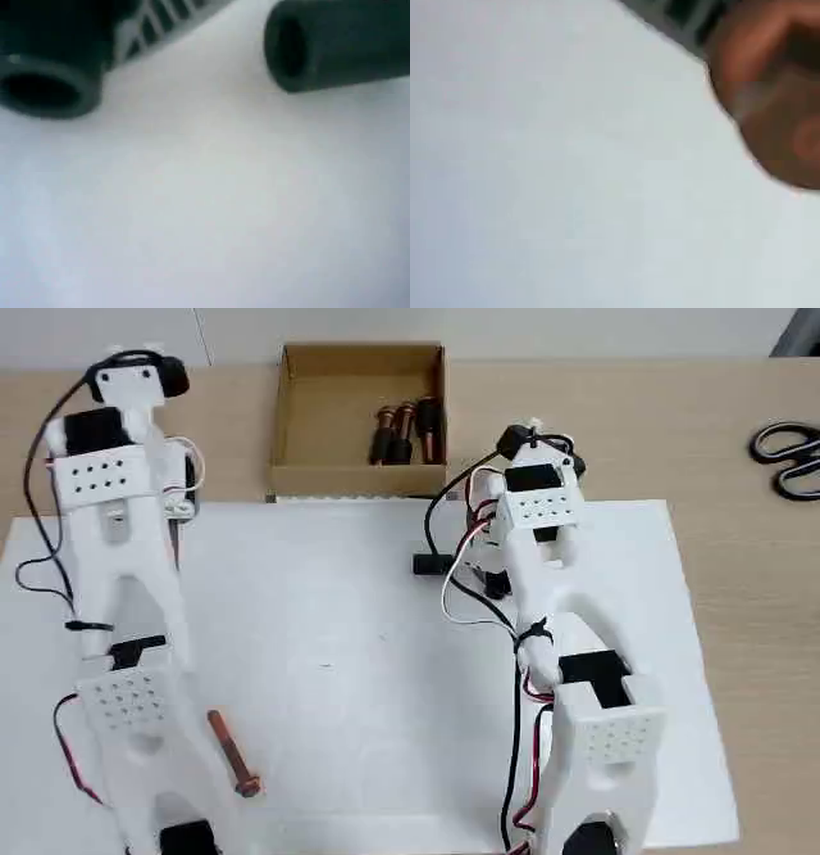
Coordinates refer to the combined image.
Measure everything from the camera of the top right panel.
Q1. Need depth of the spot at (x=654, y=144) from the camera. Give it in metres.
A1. ~0.192 metres

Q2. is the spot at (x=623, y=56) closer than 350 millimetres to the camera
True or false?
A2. True

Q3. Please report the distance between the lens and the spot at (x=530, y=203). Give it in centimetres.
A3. ~20.3 centimetres

